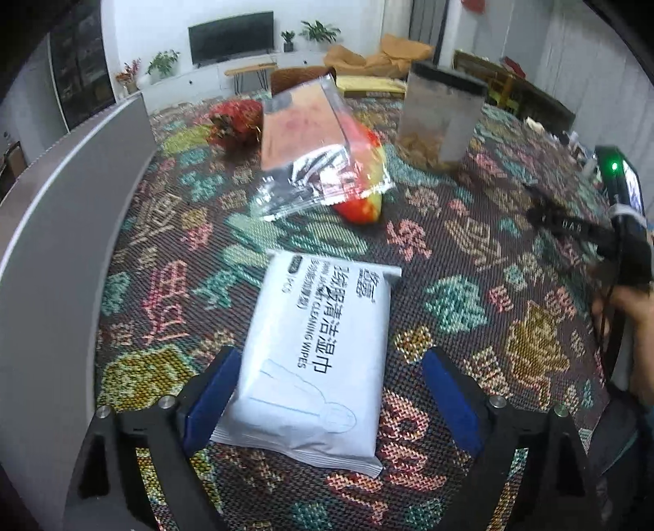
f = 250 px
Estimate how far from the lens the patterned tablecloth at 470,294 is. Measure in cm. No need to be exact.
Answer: I'd say 15 centimeters.
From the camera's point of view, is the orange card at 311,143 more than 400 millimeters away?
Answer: No.
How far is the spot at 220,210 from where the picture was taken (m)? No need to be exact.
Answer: Around 0.19 meters.
